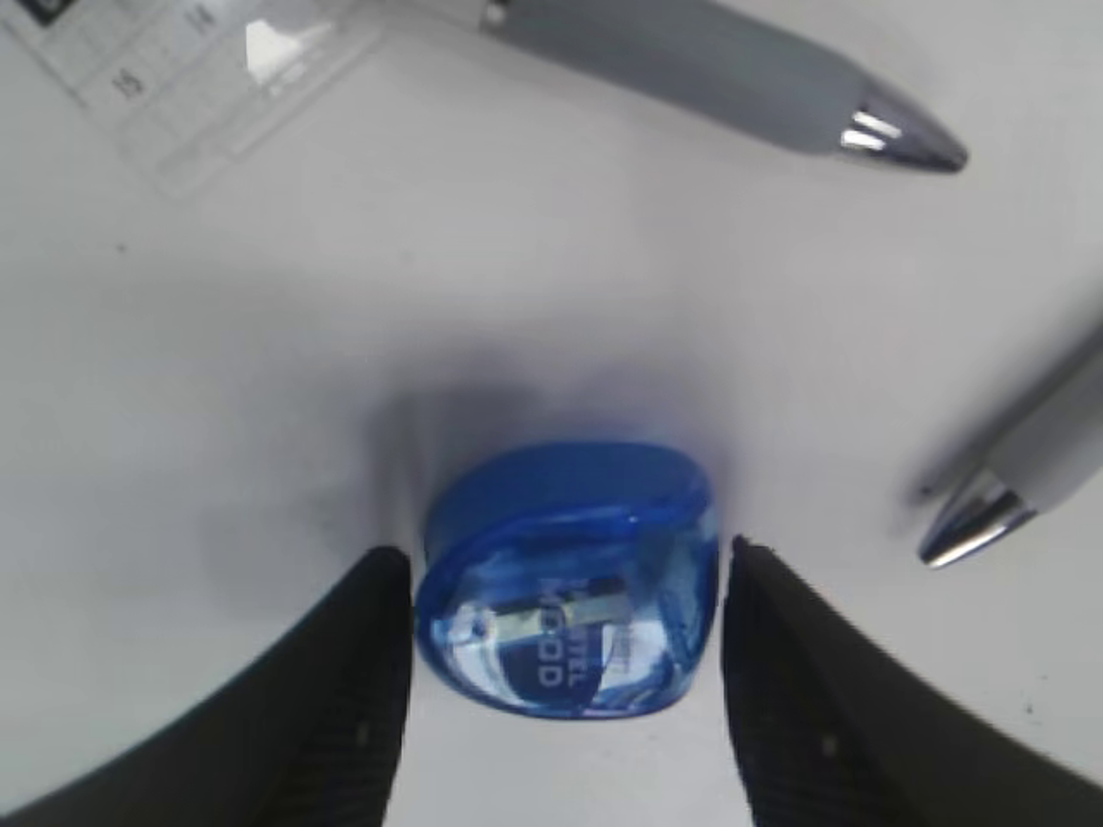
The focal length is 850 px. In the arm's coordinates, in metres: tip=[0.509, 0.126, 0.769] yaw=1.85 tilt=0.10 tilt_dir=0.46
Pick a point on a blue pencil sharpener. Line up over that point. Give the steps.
Blue pencil sharpener: at (569, 590)
Spot straight below the gripper: (569, 607)
Gap right in the picture ≈ -0.001 m
Gap up in the picture ≈ 0.012 m
Picture right, in the arm's axes = (cos(yaw), sin(yaw)) = (cos(1.85), sin(1.85)) = (-0.276, 0.961)
Picture up, in the arm's axes = (-sin(yaw), cos(yaw)) = (-0.961, -0.276)
Move = gap right × picture right + gap up × picture up = -0.001 × (-0.276, 0.961) + 0.012 × (-0.961, -0.276) = (-0.011, -0.004) m
New position = tip + move = (0.509, 0.126) + (-0.011, -0.004) = (0.498, 0.122) m
Length of the move = √((-0.011)² + (-0.004)²) = 0.012 m
Lined up before the move (within 0.02 m)? 0.012 < 0.02, so yes
